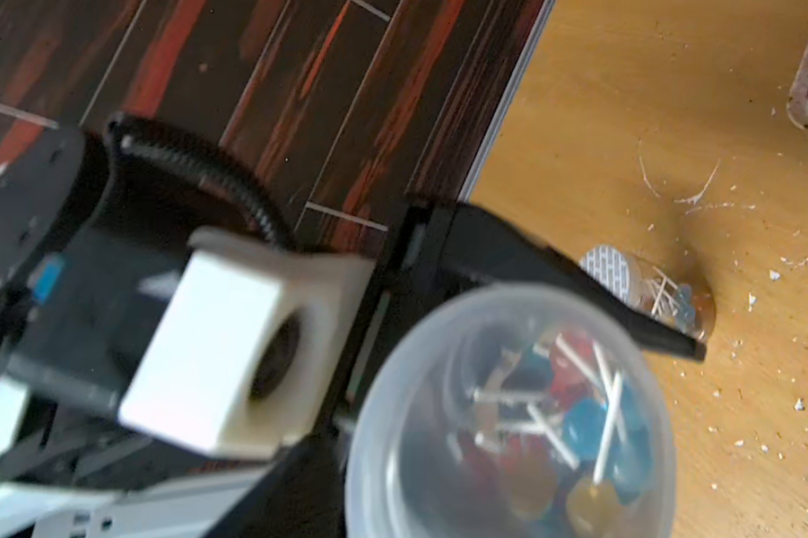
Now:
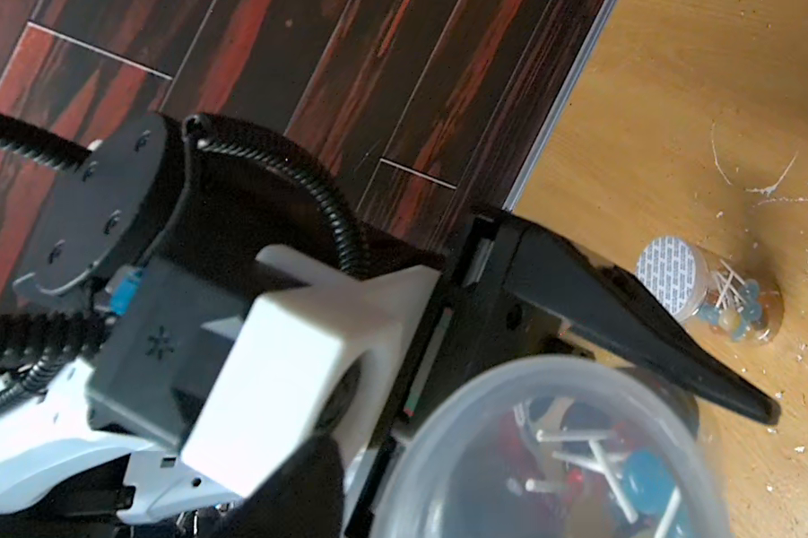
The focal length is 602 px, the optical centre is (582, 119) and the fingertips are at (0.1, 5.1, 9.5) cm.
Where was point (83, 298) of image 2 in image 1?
out of view
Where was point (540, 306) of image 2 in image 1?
[477, 276]
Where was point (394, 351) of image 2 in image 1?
[333, 320]
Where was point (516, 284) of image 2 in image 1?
[452, 259]
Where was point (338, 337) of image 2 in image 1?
[276, 282]
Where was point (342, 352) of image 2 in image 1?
[280, 298]
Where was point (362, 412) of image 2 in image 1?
[303, 379]
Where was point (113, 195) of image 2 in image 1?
[26, 208]
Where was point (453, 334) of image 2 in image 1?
[392, 314]
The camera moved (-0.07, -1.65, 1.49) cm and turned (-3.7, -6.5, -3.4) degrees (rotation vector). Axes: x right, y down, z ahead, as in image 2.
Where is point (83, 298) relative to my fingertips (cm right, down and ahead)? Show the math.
In image 1: out of view, so can't triangulate
Depth by eye ≈ 16.5 cm
Right of the camera ≈ -13.7 cm
Down from the camera ≈ 4.6 cm
From the fingertips = (right, down, depth) - fingertips = (-13.7, 4.6, 16.5) - (0.1, 5.1, 9.5) = (-13.8, -0.5, 7.0) cm
Between the fingers? no
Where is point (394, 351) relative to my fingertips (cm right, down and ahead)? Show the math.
In image 1: (333, 320)
Lens distortion: small
Corrected for the turn = (333, 320) rotated by (3.7, 6.5, 3.4) degrees = (404, 258)
Shift in y = 258 - 351 = -93 px
Pixels from centre = 258 - 119 = 139 px
Depth = (focal length × move down - pixels from centre × move ahead) / shift = (602 × (-1.65) - 139 × 1.49) / (-93) = (-993.3 - 207.11) / (-93) = -1200.41 / (-93) = 12.9 cm
Right of the camera ≈ -4.1 cm
Down from the camera ≈ 4.6 cm
From the fingertips = (right, down, depth) - fingertips = (-4.1, 4.6, 12.9) - (0.1, 5.1, 9.5) = (-4.2, -0.5, 3.4) cm
Between the fingers? no
